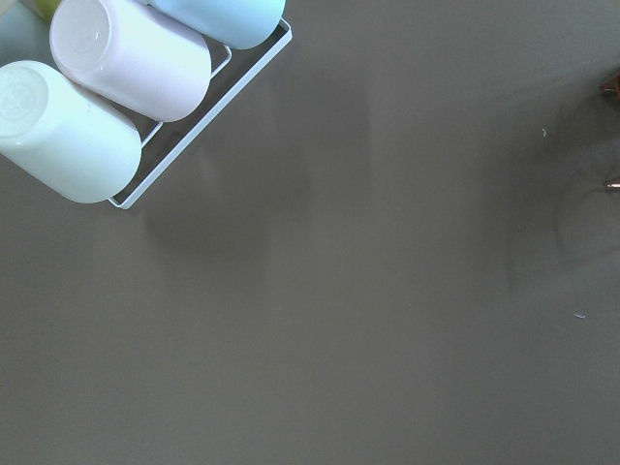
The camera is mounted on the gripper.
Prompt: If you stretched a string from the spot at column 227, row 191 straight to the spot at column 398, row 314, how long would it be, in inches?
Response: About 7.4 inches

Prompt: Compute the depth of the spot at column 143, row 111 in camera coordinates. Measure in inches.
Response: About 12.5 inches

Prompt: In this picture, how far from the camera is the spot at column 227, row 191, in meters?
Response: About 0.408 meters

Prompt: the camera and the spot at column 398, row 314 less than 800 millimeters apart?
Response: Yes

